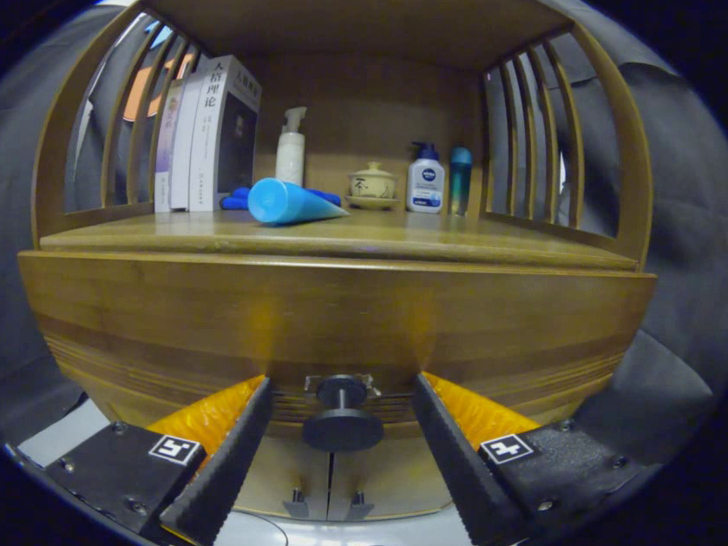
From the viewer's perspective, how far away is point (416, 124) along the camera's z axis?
0.42 meters

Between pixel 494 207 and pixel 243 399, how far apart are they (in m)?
0.48

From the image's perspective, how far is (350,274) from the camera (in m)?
0.12

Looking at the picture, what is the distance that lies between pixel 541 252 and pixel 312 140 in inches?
16.66

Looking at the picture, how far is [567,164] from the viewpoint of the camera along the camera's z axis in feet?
0.79

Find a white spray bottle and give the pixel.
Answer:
[290,149]

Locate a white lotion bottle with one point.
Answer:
(426, 180)

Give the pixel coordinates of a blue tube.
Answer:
[290,202]

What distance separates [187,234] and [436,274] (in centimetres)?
12.1

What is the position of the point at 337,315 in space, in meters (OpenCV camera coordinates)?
(-0.012, 0.022, 0.125)

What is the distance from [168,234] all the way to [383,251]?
0.355ft

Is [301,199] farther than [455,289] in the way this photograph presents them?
Yes

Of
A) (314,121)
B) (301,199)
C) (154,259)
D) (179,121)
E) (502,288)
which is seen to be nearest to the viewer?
(154,259)

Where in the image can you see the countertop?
[478,240]

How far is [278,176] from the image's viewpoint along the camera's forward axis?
395mm

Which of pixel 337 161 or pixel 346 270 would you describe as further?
pixel 337 161

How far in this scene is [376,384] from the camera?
0.14 m

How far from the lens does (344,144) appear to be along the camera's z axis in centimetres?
43.0

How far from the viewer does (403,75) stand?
15.22 inches

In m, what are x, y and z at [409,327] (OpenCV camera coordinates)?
(0.022, 0.030, 0.131)

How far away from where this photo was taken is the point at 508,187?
0.39 metres

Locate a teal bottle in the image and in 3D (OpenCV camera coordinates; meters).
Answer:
(461, 180), at (0.172, -0.185, 0.443)

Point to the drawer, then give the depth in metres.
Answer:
(339,323), 0.127 metres
